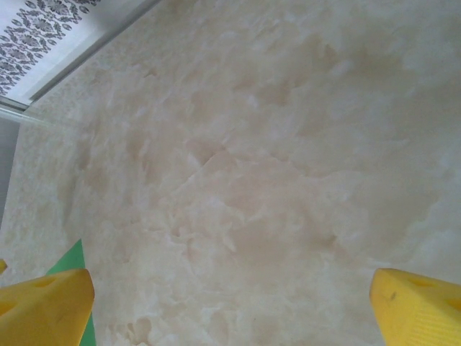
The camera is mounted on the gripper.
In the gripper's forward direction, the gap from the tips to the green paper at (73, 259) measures 9.6 inches.
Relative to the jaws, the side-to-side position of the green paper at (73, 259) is 8.9 inches to the left.
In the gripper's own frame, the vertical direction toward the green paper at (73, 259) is down.
